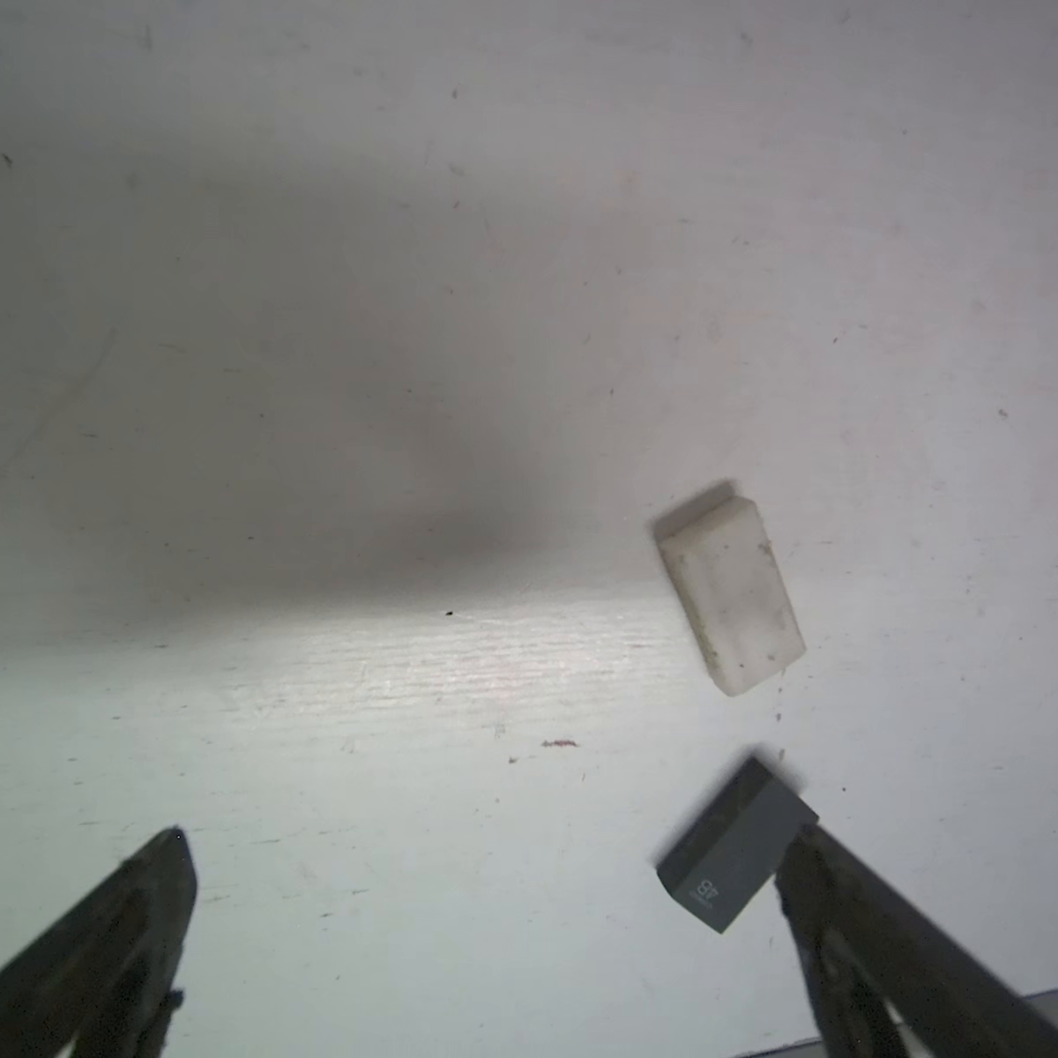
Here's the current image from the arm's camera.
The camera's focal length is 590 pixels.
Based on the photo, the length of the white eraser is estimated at 49 mm.
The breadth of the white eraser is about 26 mm.
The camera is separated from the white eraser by 150 mm.
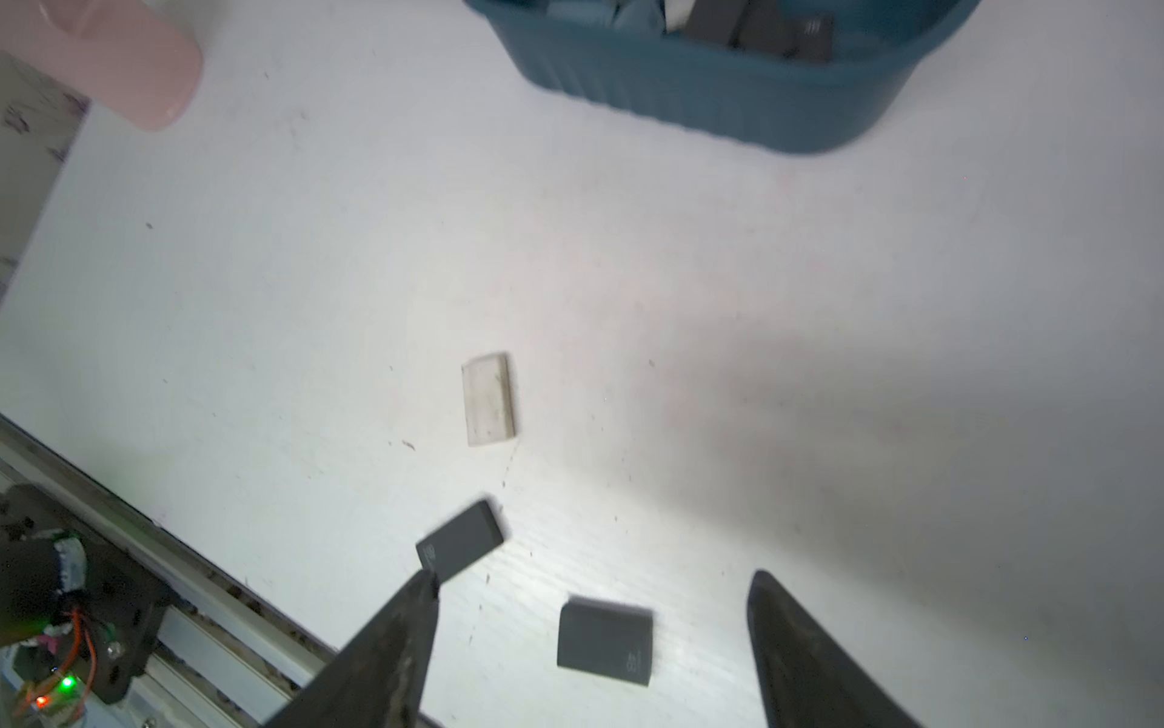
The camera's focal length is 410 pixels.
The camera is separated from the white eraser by 228 mm.
